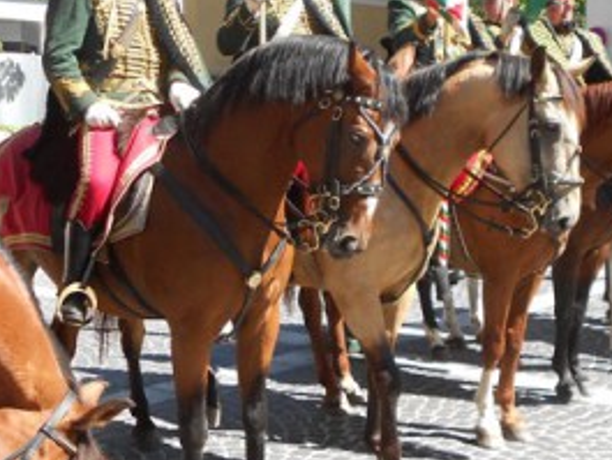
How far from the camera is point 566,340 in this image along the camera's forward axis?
6735 millimetres

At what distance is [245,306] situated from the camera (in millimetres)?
4388

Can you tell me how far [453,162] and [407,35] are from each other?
1922mm

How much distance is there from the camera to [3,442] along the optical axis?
2.68 metres

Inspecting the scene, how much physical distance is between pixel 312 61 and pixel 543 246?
7.57 ft

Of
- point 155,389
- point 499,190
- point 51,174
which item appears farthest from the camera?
point 155,389

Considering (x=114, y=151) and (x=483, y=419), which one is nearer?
(x=114, y=151)

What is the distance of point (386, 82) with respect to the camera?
4089 mm

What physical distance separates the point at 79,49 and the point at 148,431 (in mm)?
2307

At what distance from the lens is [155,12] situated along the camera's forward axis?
474cm

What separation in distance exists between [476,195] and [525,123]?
758mm

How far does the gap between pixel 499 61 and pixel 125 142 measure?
1.96 metres

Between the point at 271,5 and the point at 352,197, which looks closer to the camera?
the point at 352,197

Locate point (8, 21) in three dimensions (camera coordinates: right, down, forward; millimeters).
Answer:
(-6922, -4831, 23190)

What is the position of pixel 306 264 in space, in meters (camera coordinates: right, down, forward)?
(0.00, 0.19, 5.41)

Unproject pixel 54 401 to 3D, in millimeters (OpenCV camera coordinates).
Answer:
(-705, 478, 2813)

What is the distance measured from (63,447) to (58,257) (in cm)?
212

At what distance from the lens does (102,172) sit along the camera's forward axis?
4.44 metres

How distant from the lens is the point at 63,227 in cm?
463

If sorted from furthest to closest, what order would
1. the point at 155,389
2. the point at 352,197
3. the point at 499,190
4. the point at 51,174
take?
the point at 155,389 → the point at 499,190 → the point at 51,174 → the point at 352,197

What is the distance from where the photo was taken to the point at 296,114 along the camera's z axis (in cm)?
411

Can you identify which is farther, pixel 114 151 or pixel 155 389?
pixel 155 389

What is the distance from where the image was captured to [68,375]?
9.46ft
